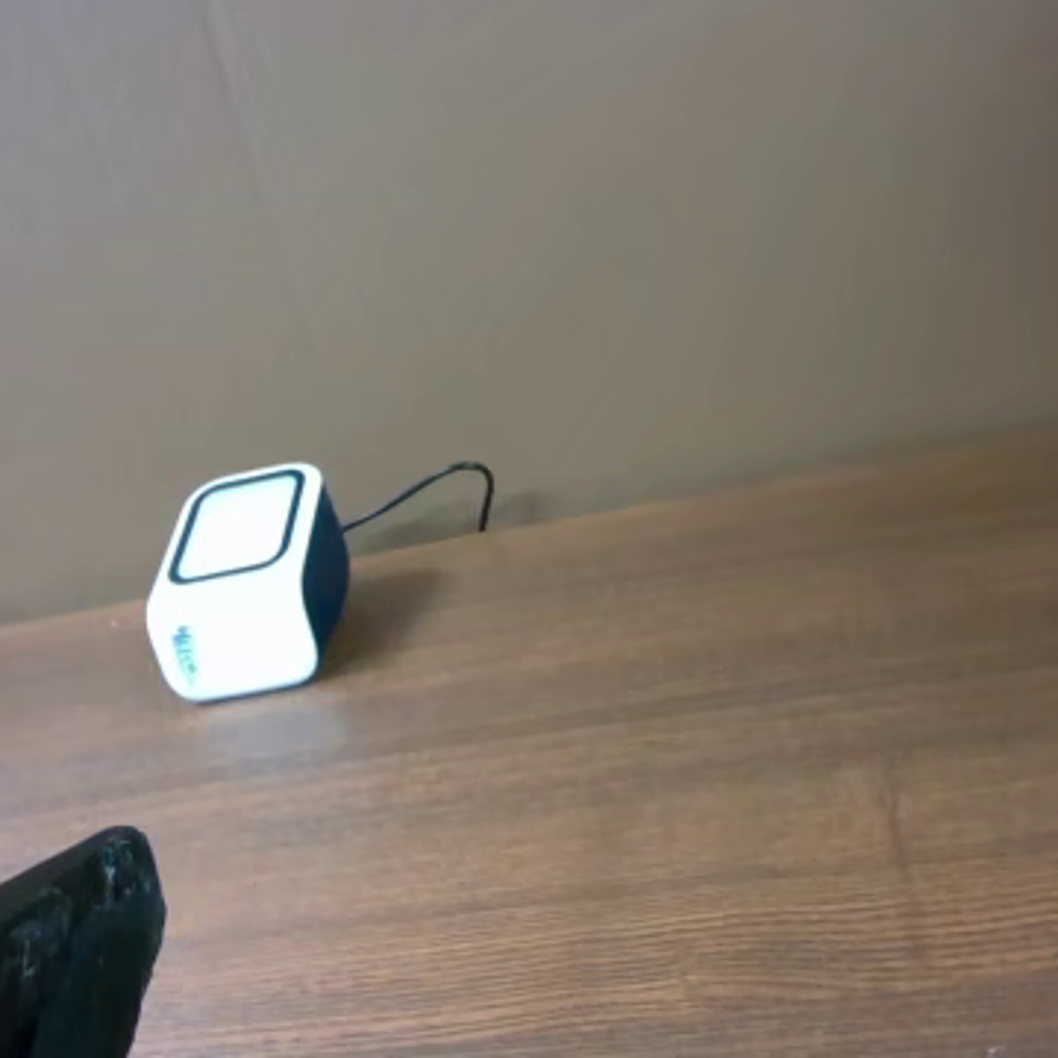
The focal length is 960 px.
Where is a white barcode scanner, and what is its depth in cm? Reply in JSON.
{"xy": [254, 574], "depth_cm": 50.6}
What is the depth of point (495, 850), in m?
0.37
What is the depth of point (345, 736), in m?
0.47
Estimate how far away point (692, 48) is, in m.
0.53
